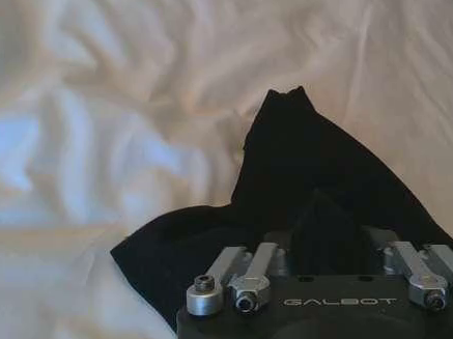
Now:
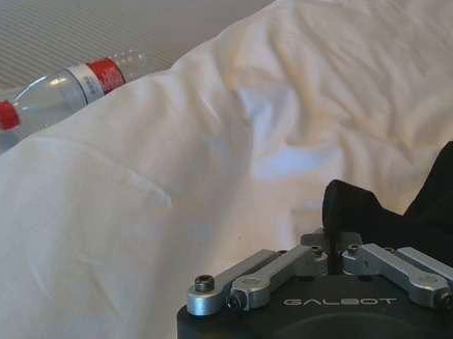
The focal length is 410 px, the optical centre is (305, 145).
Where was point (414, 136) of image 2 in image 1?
[200, 96]
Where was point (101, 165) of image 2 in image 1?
out of view
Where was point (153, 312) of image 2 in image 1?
out of view
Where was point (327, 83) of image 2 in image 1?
[76, 15]
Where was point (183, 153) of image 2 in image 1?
out of view
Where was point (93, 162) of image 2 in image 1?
out of view
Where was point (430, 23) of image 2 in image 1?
out of view
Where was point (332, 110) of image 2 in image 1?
[69, 55]
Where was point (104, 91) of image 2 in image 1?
out of view
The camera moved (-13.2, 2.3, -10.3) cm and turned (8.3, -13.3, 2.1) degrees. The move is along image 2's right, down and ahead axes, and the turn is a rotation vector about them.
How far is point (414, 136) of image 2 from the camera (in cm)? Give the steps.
In image 1: (200, 96)
Lens distortion: small
Without the rotation = (200, 96) rotated by (-8.3, 13.3, -2.1) degrees = (297, 158)
Disparity in x = 297 - 414 = -117 px
Pixels from centre = 297 - 305 = -8 px
Depth = (focal length × move right - pixels from centre × move ahead) / disparity = (410 × (-13.2) - (-8) × (-10.3)) / (-117) = (-5412 - 82.4) / (-117) = -5494.4 / (-117) = 47.0 cm
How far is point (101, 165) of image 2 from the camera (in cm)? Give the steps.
In image 1: out of view, so can't triangulate
Depth by eye ≈ 27.2 cm
